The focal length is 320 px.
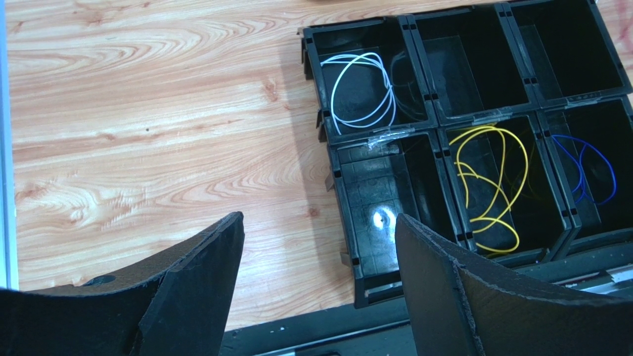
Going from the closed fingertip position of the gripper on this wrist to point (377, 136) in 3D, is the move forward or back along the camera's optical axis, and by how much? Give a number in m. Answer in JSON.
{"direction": "forward", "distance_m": 0.183}

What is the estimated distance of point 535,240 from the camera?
0.382m

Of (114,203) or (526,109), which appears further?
(114,203)

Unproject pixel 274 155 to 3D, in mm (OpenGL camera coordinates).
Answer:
(-59, 33, -409)

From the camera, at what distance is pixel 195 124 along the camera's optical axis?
0.409 meters

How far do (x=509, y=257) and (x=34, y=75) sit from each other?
24.42 inches

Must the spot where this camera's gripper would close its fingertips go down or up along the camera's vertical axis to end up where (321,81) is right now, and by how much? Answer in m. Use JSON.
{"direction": "up", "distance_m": 0.125}

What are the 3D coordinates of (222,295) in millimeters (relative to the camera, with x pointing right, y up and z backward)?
(-36, -42, -116)

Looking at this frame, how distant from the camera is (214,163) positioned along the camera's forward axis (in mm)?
401

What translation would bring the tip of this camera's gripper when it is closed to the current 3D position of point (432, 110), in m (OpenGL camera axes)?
(0.120, 0.095, -0.194)

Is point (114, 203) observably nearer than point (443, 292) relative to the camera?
No

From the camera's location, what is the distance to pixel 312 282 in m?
0.385

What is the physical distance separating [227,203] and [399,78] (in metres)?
0.261

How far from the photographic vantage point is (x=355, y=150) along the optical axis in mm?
412

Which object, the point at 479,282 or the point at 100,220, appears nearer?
the point at 479,282

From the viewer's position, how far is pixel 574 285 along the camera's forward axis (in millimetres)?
405

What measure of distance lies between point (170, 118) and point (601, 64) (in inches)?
21.16

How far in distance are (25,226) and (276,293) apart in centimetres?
30.4

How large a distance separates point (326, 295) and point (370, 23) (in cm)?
34.0

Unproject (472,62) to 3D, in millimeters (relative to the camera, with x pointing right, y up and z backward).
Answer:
(208, 164, -440)

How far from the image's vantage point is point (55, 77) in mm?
406

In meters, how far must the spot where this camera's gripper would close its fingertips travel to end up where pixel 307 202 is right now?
0.252

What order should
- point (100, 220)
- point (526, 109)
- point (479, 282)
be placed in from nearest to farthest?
point (479, 282) → point (526, 109) → point (100, 220)

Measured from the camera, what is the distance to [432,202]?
370 mm

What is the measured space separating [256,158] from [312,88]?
121 millimetres

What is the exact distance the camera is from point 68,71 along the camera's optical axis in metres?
0.409

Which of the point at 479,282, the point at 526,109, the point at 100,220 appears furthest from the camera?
the point at 100,220
